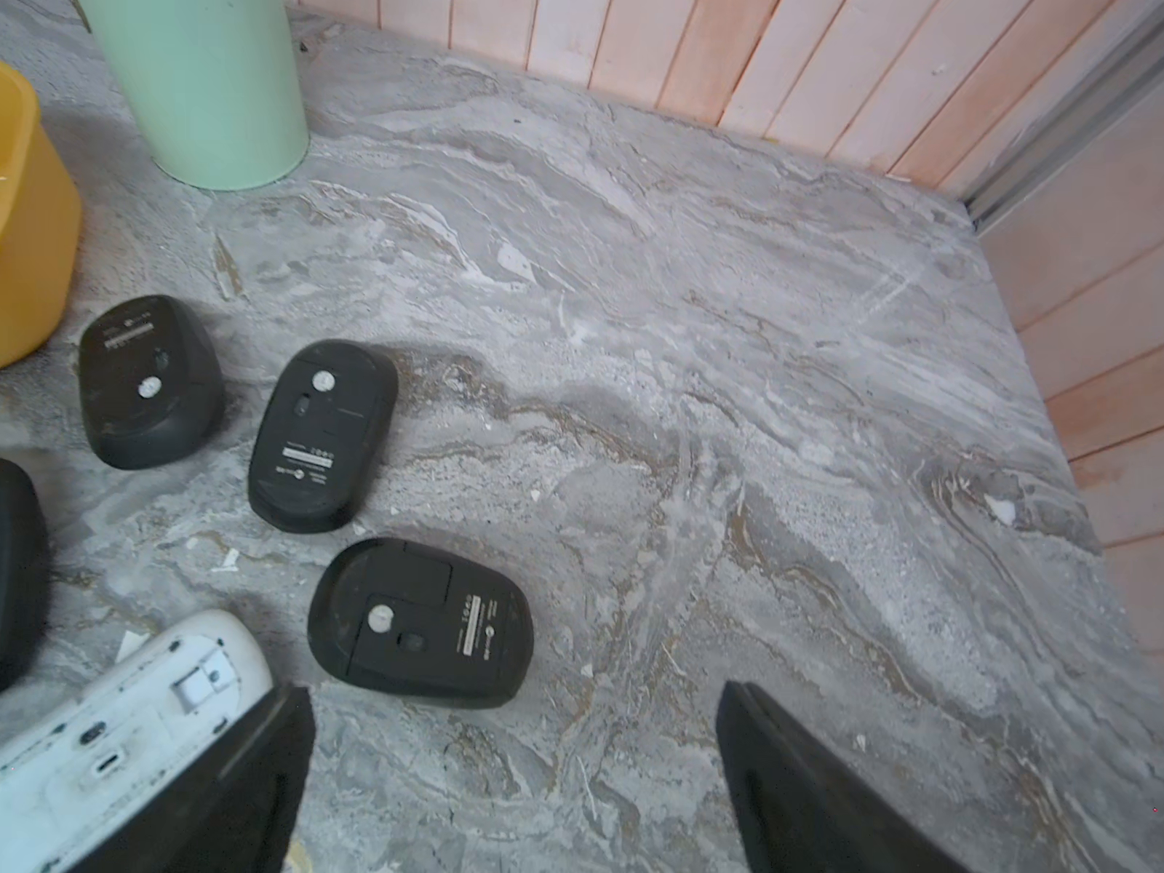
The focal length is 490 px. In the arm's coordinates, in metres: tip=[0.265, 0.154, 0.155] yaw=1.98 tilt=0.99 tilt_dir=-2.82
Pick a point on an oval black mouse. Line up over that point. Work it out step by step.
Oval black mouse: pixel (326, 420)
Going straight down, the gripper lands at: (476, 719)
Gap right in the picture ~ -0.083 m
Gap up in the picture ~ 0.120 m
Picture right, in the arm's axes = (cos(yaw), sin(yaw)) = (cos(1.98), sin(1.98)) = (-0.398, 0.917)
Picture up, in the arm's axes = (-sin(yaw), cos(yaw)) = (-0.917, -0.398)
Move = gap right * picture right + gap up * picture up = -0.083 * (-0.398, 0.917) + 0.120 * (-0.917, -0.398) = (-0.077, -0.124) m
Target = tip + move = (0.265, 0.154) + (-0.077, -0.124) = (0.188, 0.030) m
Distance to move = sqrt((-0.077)**2 + (-0.124)**2) = 0.146 m
Lined up before moving (within 0.02 m)? 0.146 >= 0.02, so no
